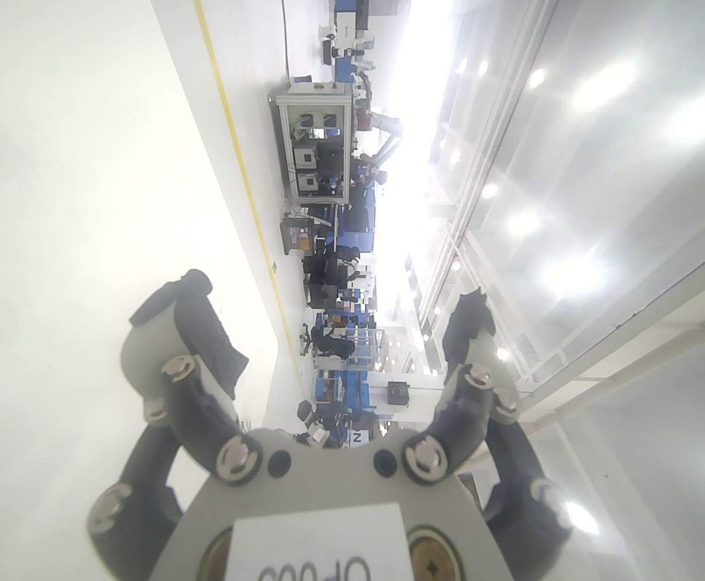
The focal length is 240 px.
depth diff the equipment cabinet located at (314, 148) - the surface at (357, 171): -0.6 m
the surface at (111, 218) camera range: 0.3 m
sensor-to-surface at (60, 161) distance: 0.2 m
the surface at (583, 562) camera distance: 4.3 m
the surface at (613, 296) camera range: 4.2 m
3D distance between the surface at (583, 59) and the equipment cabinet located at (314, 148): 5.2 m
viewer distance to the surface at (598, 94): 4.0 m
